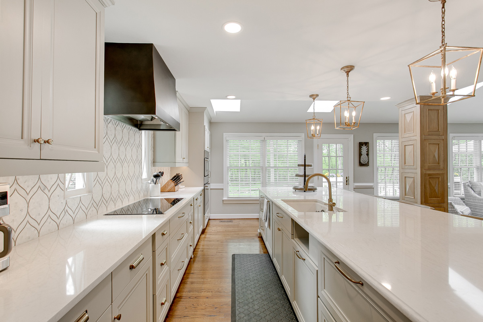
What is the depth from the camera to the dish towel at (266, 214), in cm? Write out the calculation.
Edge pixels: (267, 198), (265, 227)
Real size across the view ≈ 36.1 cm
Apparent size = √((267 - 265)² + (227 - 198)²) = 29 px
Focal length ≈ 240 px
Depth = focal length × real size / apparent size = 240 × 36.1 / 29 = 298.8 cm
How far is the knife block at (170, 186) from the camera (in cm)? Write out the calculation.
Edge pixels: (160, 187), (178, 187)
Real size across the view ≈ 26.3 cm
Apparent size = 178 - 160 = 18 px
Depth = focal length × real size / apparent size = 240 × 26.3 / 18 = 350.7 cm
